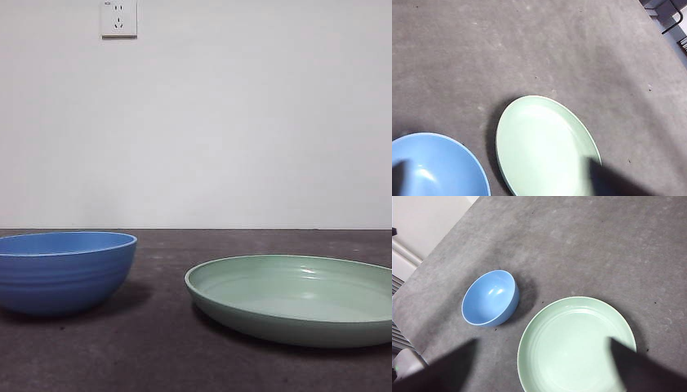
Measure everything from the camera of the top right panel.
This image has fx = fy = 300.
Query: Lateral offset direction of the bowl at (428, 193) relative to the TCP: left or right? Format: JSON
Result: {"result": "left"}
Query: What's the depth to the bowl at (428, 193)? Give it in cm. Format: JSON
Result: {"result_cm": 35}
